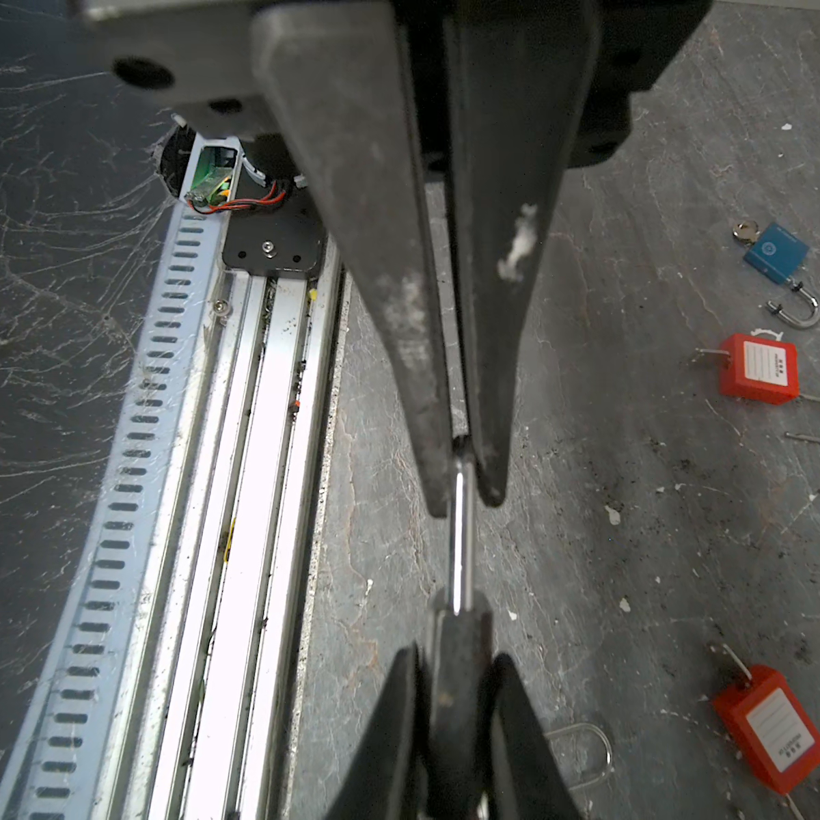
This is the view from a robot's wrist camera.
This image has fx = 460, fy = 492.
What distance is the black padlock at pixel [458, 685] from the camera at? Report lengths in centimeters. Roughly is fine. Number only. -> 7
